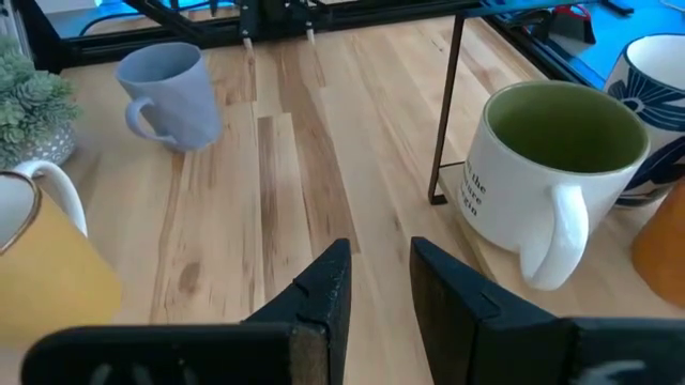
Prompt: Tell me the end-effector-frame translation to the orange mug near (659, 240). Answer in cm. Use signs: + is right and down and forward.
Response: 19.4, 5.3, 10.5

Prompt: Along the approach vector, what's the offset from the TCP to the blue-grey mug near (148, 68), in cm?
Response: 31.9

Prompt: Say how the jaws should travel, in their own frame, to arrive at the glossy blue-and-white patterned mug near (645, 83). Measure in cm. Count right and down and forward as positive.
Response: 17.3, -4.4, 12.7

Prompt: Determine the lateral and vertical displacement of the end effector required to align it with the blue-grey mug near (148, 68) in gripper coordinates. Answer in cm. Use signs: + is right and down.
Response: -24.0, -5.1

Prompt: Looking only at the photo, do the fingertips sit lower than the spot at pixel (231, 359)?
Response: nope

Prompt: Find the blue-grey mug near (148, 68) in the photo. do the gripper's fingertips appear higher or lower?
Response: lower

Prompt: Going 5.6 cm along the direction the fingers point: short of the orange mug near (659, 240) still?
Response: yep

